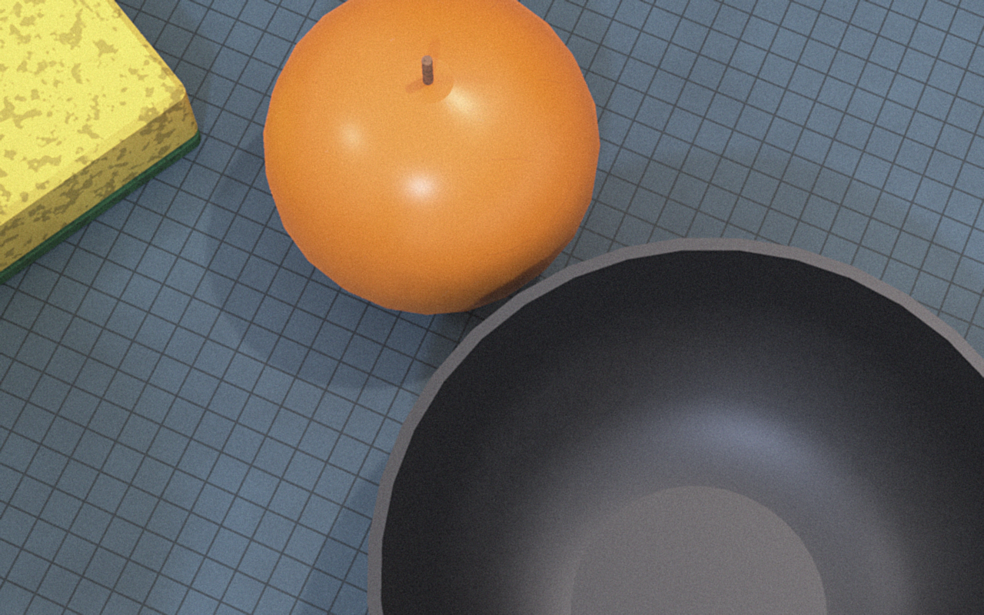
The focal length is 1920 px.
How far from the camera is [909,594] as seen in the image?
46.1 cm

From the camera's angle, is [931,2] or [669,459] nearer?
[669,459]

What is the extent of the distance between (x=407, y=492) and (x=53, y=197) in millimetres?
121

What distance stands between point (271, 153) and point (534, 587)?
0.401 feet

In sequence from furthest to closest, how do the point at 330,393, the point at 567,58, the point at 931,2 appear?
the point at 931,2
the point at 330,393
the point at 567,58

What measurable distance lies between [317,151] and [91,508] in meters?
0.11

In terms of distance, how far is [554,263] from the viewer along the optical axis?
19.70 inches

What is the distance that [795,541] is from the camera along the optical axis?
47.3 centimetres

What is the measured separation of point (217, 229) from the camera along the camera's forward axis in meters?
0.50

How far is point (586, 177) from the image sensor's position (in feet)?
1.49

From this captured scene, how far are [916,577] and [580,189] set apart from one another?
123 millimetres

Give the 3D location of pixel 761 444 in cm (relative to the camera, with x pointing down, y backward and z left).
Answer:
(3.4, -47.7, -6.7)

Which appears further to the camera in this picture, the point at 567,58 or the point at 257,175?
the point at 257,175

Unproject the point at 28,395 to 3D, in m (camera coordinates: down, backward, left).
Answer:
(0.022, -0.488, 0.118)

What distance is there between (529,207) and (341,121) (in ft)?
0.15

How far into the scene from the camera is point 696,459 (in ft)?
1.57

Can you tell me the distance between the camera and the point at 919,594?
1.508 ft

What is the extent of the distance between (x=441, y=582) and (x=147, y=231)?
0.13m

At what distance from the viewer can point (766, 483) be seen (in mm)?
477

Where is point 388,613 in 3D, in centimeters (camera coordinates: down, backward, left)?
(6.7, -42.1, 2.3)

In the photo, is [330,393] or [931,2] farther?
[931,2]

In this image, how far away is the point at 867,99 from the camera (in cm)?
51.6

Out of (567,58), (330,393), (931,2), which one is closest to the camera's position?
(567,58)
